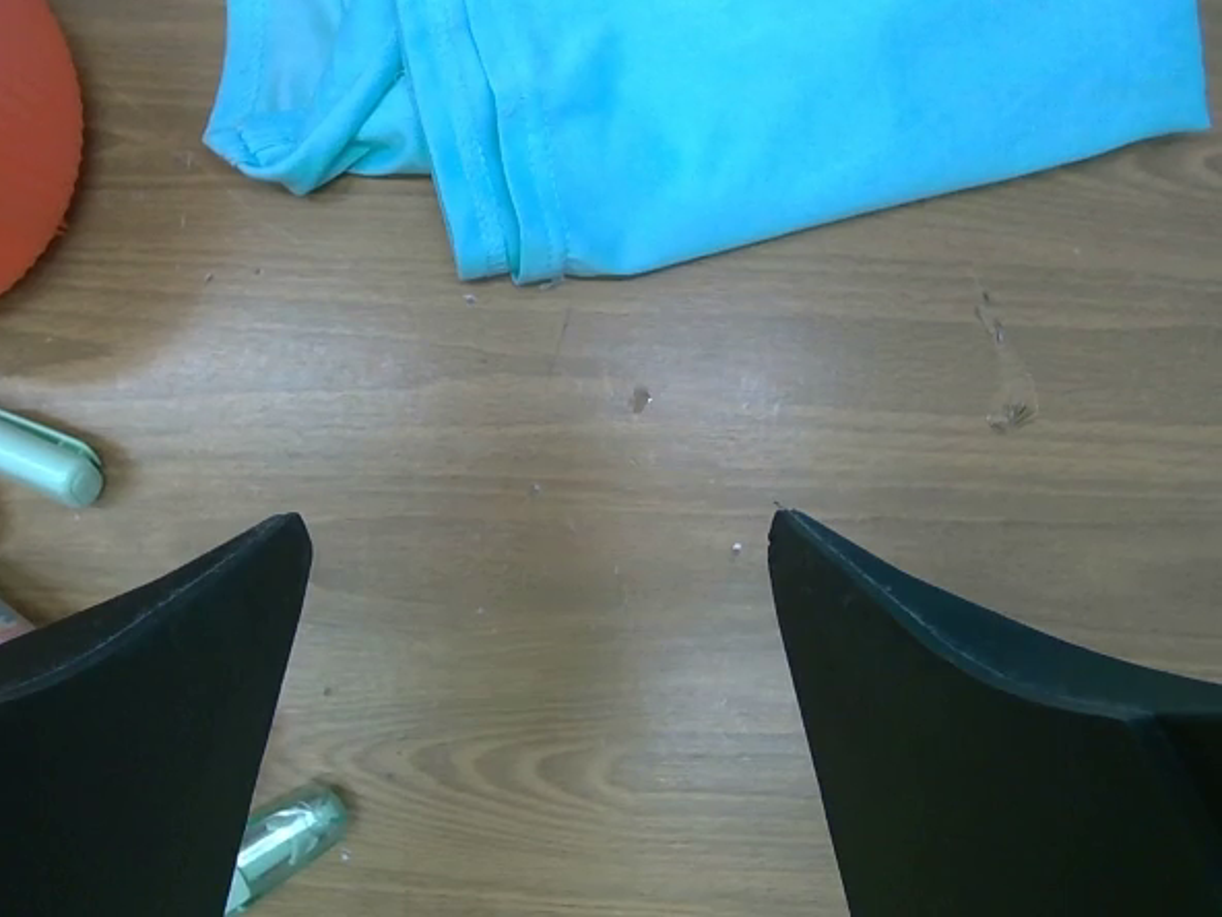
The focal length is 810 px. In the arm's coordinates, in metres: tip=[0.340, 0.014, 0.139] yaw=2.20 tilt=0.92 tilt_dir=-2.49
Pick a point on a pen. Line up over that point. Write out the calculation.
Pen: pixel (5, 443)
Where the gripper would land: (557, 503)
Error right in the picture ≈ -0.177 m
Error up in the picture ≈ 0.021 m
Picture right, in the arm's axes = (cos(yaw), sin(yaw)) = (cos(2.20), sin(2.20)) = (-0.589, 0.808)
Picture up, in the arm's axes = (-sin(yaw), cos(yaw)) = (-0.808, -0.589)
Move = error right × picture right + error up × picture up = -0.177 × (-0.589, 0.808) + 0.021 × (-0.808, -0.589) = (0.087, -0.155) m
Target = tip + move = (0.340, 0.014) + (0.087, -0.155) = (0.427, -0.141) m
Length of the move = √(0.087² + (-0.155)²) = 0.178 m
Lined up already (within 0.02 m)? 0.178 ≥ 0.02, so no
